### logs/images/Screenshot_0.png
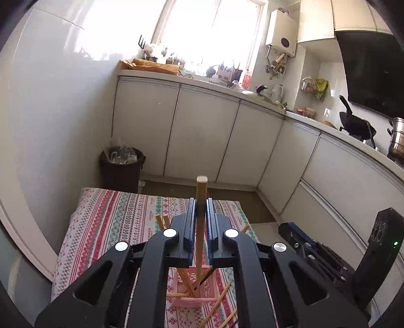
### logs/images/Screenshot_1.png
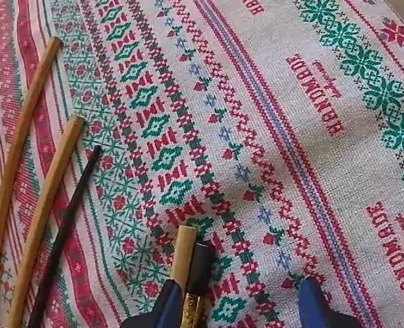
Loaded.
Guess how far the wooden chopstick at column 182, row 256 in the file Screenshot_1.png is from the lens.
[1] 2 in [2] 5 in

[2]

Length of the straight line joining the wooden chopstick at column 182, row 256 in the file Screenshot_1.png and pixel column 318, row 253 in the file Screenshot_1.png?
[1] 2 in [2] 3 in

[1]

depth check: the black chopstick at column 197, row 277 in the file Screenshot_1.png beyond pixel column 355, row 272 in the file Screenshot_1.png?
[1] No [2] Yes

[2]

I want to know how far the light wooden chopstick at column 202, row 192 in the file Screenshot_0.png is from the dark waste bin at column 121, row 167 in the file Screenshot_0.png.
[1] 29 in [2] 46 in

[1]

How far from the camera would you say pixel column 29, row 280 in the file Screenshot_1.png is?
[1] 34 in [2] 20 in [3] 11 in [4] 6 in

[4]

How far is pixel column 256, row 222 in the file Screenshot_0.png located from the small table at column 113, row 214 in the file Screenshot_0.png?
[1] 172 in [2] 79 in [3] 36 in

[3]

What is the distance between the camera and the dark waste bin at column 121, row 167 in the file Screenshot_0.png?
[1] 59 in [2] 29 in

[2]

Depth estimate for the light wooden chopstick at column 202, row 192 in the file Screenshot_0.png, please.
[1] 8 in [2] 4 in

[2]

